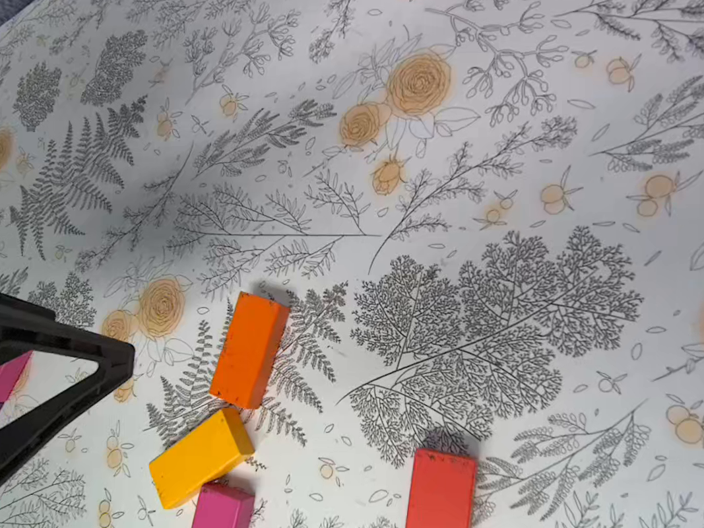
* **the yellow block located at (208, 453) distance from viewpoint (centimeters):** 25.7
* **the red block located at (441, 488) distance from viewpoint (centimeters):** 21.1
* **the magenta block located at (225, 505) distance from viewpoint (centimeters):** 24.8
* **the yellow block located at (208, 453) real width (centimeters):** 2.9
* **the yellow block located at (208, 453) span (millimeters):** 63
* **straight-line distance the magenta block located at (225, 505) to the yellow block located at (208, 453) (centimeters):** 2.9
